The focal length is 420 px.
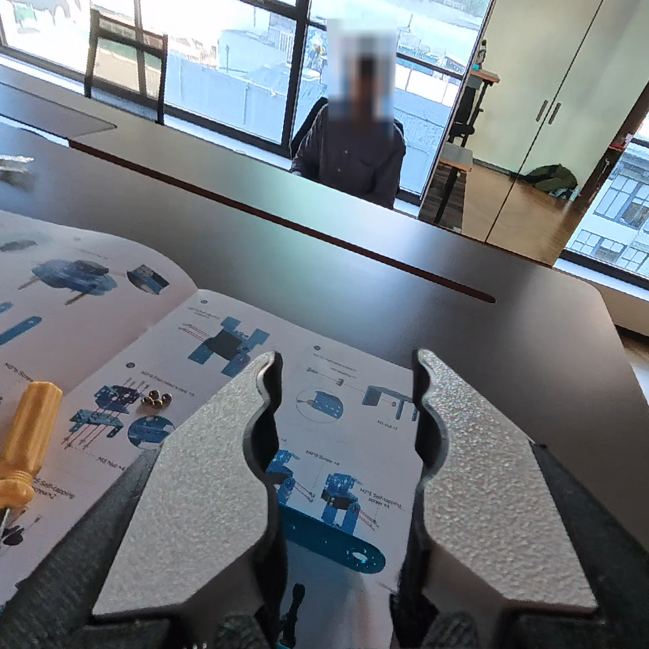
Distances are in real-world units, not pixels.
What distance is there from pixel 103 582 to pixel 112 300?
274 millimetres

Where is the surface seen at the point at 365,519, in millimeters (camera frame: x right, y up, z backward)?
(23, -109, -218)

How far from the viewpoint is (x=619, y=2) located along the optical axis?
2210mm

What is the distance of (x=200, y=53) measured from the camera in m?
3.612

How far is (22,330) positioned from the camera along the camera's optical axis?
0.263 metres

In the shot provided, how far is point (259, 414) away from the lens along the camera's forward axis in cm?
10.2

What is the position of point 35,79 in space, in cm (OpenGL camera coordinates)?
(-41.5, 34.1, -71.9)

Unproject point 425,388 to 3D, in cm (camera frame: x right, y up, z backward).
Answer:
(2.8, -1.9, -11.3)

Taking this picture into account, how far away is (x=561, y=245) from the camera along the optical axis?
274.2 centimetres

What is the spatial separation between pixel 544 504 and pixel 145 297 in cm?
30.7

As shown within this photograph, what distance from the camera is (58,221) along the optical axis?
16.02 inches

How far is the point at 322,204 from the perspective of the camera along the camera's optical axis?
0.595 metres

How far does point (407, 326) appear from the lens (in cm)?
39.2

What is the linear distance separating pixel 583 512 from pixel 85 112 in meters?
0.761

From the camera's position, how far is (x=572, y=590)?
56 mm

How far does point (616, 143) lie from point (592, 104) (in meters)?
0.250
